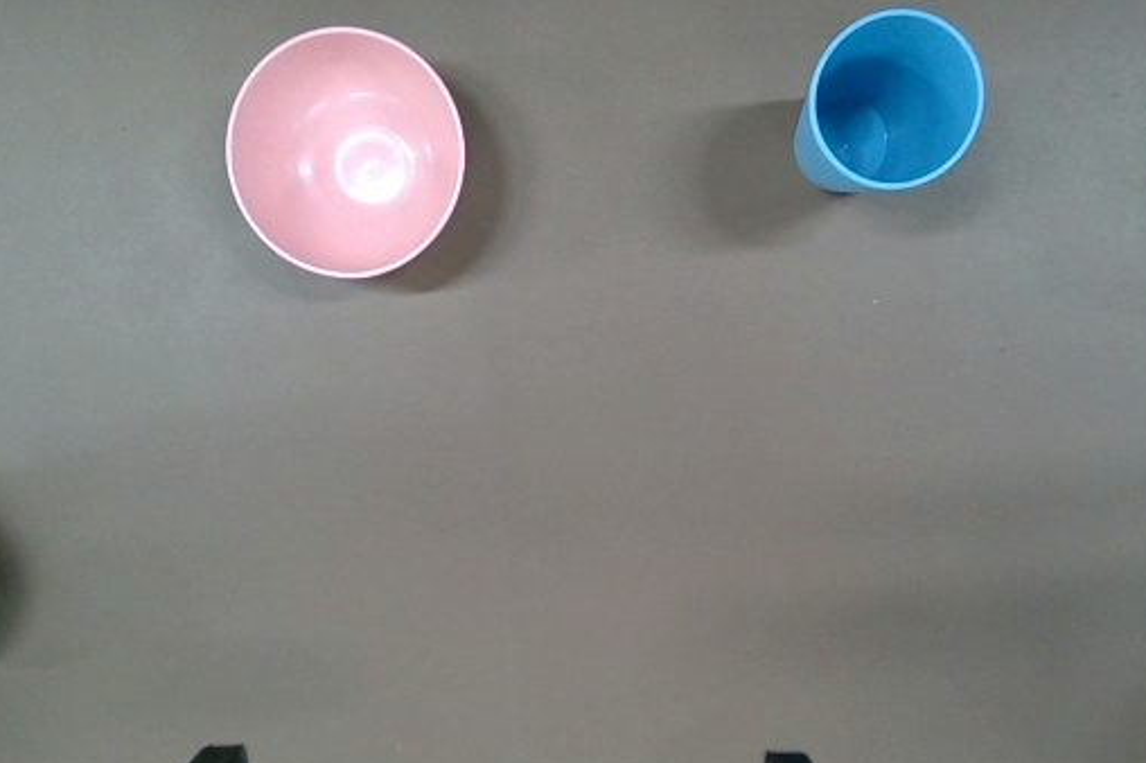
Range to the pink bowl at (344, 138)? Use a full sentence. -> The camera sees the pink bowl at (344, 138) at a depth of 532 mm.
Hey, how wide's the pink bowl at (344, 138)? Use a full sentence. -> The true width of the pink bowl at (344, 138) is 135 mm.
